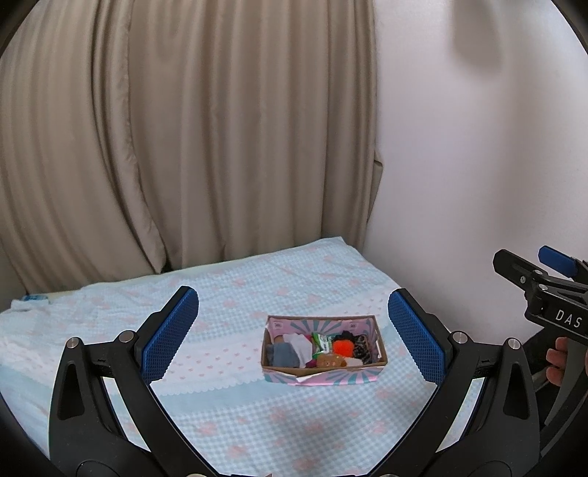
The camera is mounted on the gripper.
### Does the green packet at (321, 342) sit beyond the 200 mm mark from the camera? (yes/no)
Yes

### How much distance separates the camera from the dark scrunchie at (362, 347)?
546 mm

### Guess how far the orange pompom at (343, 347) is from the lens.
537 mm

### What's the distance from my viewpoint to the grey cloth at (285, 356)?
492 mm

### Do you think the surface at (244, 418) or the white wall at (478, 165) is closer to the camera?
The surface at (244, 418)

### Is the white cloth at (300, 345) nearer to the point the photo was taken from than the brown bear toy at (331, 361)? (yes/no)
No

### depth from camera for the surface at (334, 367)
450 mm

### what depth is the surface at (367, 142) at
969 mm

